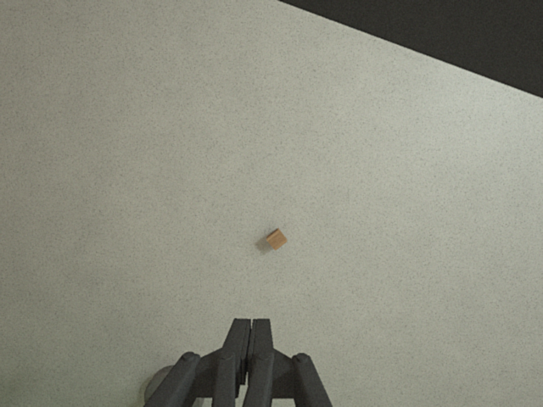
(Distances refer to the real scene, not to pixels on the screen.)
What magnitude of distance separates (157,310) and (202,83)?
0.347m

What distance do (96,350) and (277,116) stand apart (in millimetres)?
458

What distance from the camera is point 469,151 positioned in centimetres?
42.1

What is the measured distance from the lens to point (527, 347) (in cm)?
44.1

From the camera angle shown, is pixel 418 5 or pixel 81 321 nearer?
pixel 81 321

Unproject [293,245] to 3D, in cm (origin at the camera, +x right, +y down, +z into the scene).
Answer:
(3.3, 6.2, 44.5)

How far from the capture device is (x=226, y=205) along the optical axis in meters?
0.445

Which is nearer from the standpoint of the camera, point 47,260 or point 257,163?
point 257,163

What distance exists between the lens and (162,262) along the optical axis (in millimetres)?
458

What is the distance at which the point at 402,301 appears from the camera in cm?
44.4

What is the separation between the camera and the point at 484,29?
1142 millimetres

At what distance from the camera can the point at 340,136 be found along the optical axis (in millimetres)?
428

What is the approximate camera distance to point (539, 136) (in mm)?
415

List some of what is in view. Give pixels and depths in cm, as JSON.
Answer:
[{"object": "cube", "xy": [277, 239], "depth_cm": 42.4}]

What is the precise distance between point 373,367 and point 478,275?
0.205 m

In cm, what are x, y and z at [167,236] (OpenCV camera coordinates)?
(-15.6, 5.0, 45.4)

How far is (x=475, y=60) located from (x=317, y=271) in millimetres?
1192

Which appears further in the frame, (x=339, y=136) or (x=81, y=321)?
(x=81, y=321)
